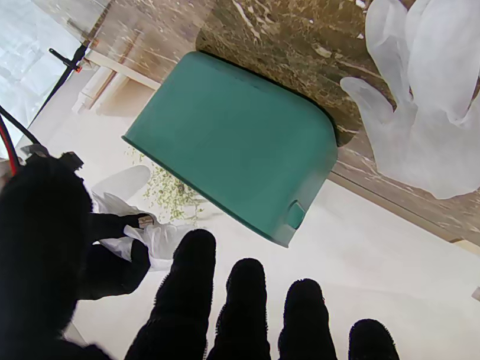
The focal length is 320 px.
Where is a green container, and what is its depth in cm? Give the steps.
Location: (237, 136)
Opposite edges: (203, 195), (277, 85)
Apparent size = √((277 - 203)² + (195 - 85)²) = 133 px
Real size ≈ 14.5 cm
Distance from the camera = focal length × real size / apparent size = 320 × 14.5 / 133 = 34.9 cm
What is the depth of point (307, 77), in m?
0.304
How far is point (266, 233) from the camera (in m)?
0.344
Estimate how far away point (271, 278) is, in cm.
64.2
